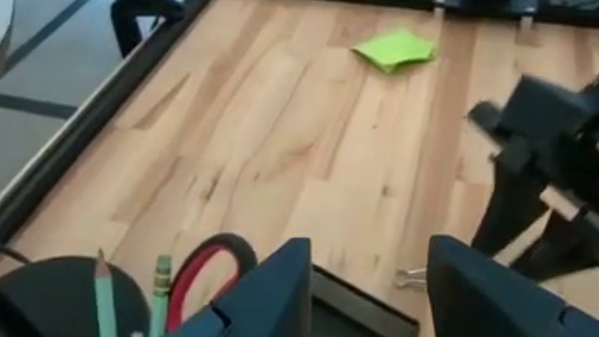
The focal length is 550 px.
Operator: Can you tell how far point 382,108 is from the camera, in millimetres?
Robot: The camera is 566 millimetres from point 382,108.
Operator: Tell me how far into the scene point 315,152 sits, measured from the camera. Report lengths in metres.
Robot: That's 0.527 metres.
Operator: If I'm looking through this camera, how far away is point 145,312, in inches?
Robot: About 15.2 inches from the camera.
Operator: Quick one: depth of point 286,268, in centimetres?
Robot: That's 8.9 centimetres.
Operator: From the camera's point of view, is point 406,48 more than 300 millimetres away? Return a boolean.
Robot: true
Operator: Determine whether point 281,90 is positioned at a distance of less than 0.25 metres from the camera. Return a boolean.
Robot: false
